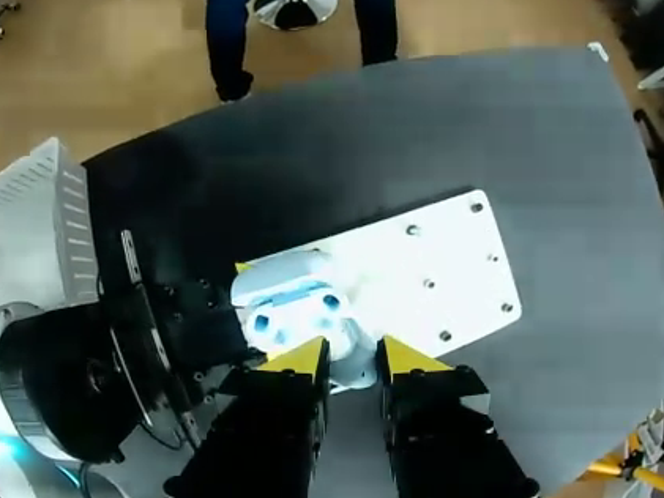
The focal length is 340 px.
Does the camera see point 562,356 from a shorter distance than the case at 294,312?
nope
Guess how far point 175,16 is from the lens. (Unit: centimeters) Leave out the unit.
117.1
farther from camera: point 587,16 than point 369,200?
yep
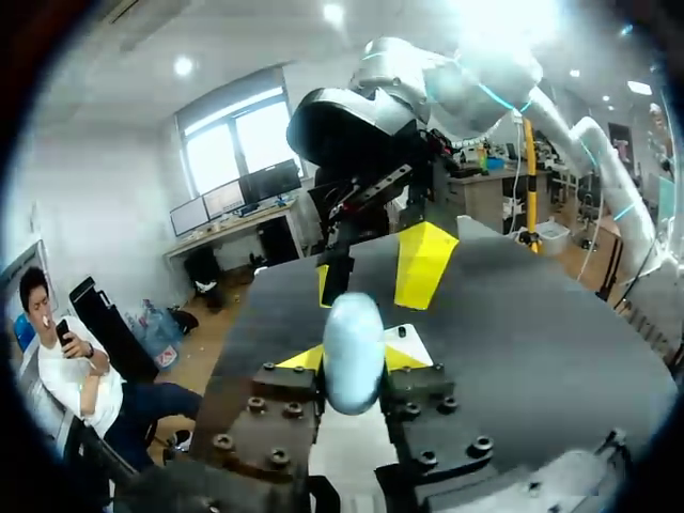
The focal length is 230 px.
Does the camera see point 377,417 from a shorter distance than the case at 353,337?
nope
Guess how far point 435,255 is from the lens. (Unit: centimeters) Leave out the unit.
9.9
farther from camera: point 186,284 than point 262,302?
yep
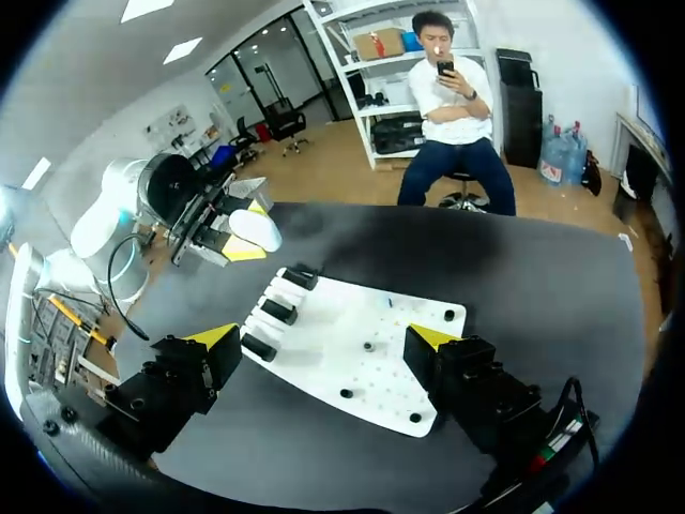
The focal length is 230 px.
Does the camera see the board at 354,360 from a shorter distance than the case at 255,227?
nope
Guess how far point 321,138 is from the lens. (Unit: centimeters) Leave out the unit.
320.9
farther from camera: point 298,124 than point 174,270?
yep
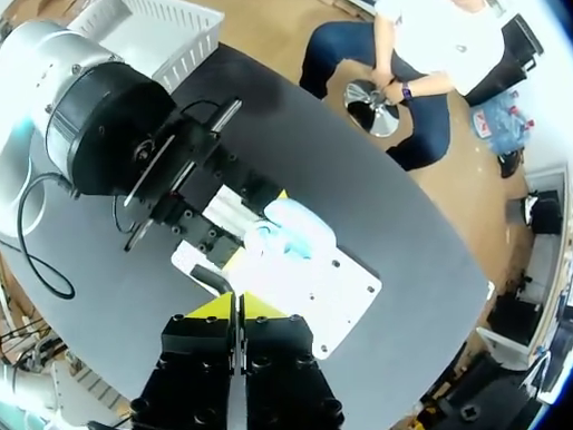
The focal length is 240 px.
Does the camera see point 366,318 from a shorter distance than the earbud case at 291,235?
nope
Guess how far point 289,232 is from the lens. (Unit: centimeters) Leave out the unit.
14.3
